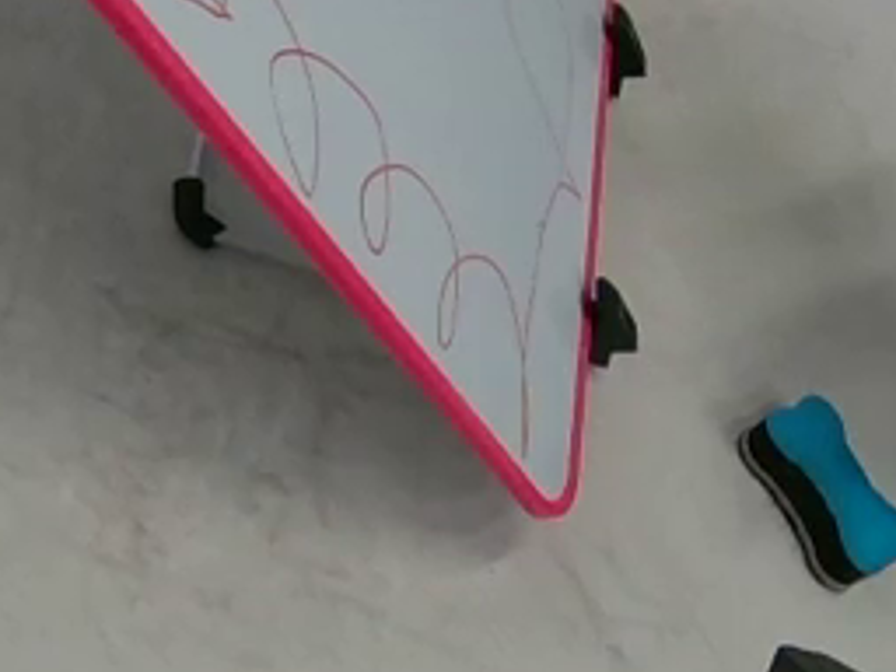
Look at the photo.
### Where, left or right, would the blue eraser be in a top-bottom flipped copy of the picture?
Right.

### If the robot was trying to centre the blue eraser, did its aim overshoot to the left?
Yes.

